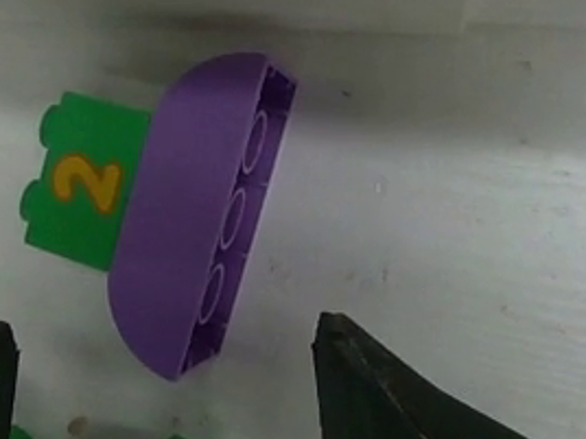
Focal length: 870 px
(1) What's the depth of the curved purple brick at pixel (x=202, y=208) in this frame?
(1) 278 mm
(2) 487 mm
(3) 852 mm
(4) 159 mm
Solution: 4
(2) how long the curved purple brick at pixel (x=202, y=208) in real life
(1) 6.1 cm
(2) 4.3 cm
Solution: 1
